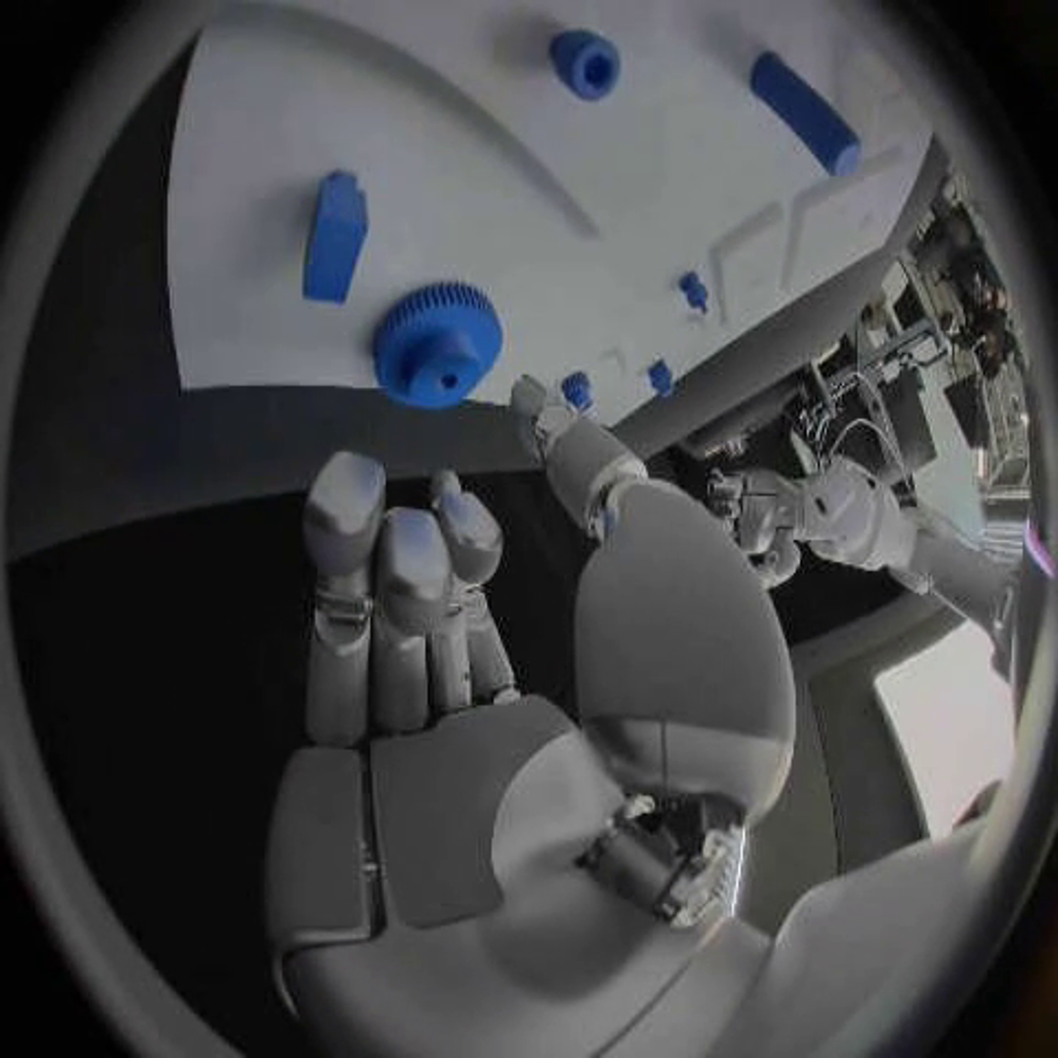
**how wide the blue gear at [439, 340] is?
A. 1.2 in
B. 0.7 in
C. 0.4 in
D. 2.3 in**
D

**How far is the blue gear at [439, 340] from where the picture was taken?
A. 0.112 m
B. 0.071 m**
A

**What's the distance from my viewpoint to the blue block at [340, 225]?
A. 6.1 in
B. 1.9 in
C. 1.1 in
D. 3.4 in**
B

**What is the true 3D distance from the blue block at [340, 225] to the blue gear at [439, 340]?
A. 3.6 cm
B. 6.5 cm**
B

